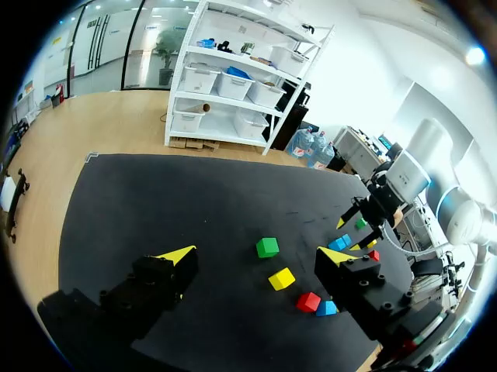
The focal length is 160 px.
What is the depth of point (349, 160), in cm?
297.1
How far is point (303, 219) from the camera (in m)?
0.41
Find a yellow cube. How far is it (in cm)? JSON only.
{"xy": [282, 279], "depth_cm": 24.9}
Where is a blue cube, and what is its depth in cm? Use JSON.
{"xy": [327, 308], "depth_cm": 23.1}
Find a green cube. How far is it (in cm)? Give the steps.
Location: (268, 248)
Edge pixels: (256, 248), (278, 248)
Apparent span = 278 − 256 = 22 px
Physical span ≈ 4.1 cm
Depth = focal length × physical span ÷ apparent span = 160 × 4.1 ÷ 22 = 29.8 cm
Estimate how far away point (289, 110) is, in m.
1.52
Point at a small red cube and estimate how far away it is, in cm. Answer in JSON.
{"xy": [307, 304], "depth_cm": 22.9}
